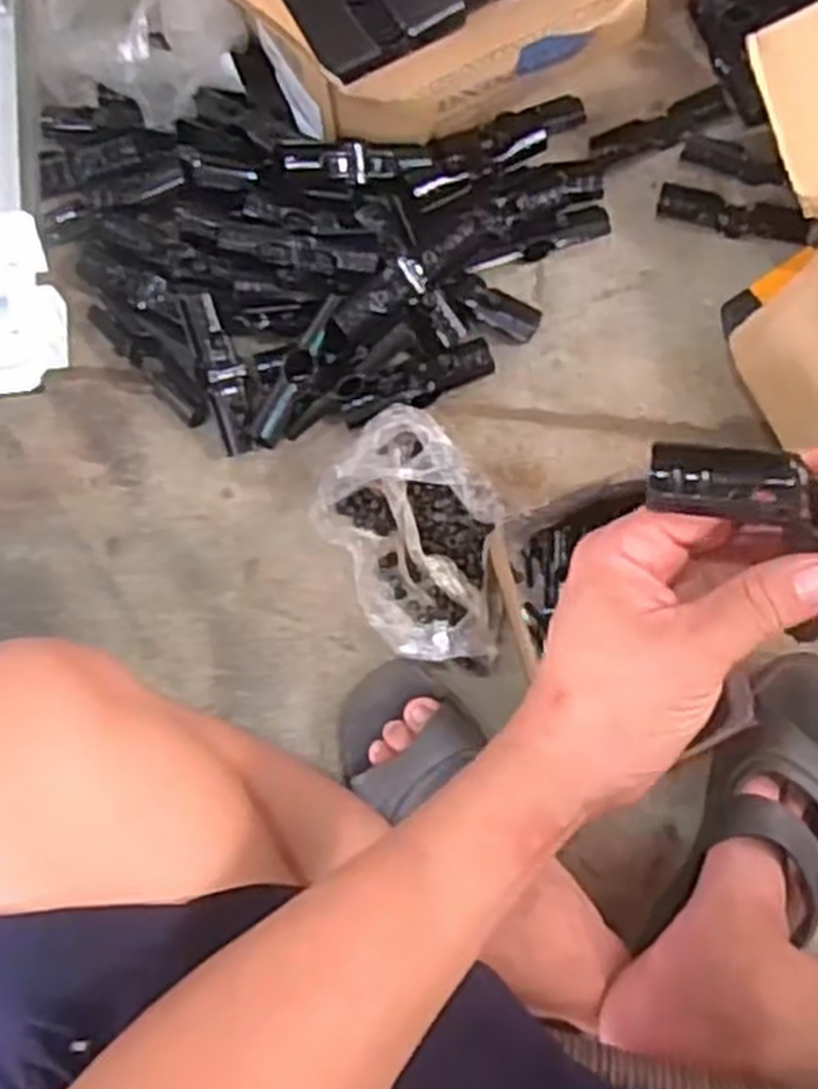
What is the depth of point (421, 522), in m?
0.727
